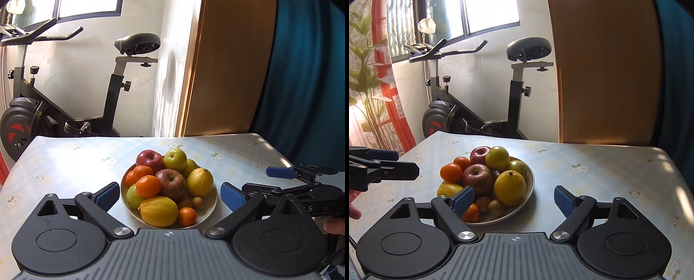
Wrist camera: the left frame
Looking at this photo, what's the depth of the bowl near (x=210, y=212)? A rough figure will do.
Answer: 27 cm
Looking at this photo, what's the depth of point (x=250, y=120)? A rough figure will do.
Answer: 62 cm
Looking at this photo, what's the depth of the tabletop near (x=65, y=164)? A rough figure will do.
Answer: 35 cm
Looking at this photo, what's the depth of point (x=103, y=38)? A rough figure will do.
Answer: 76 cm
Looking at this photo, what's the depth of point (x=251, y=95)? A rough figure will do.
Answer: 54 cm
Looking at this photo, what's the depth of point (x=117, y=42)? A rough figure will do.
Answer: 60 cm
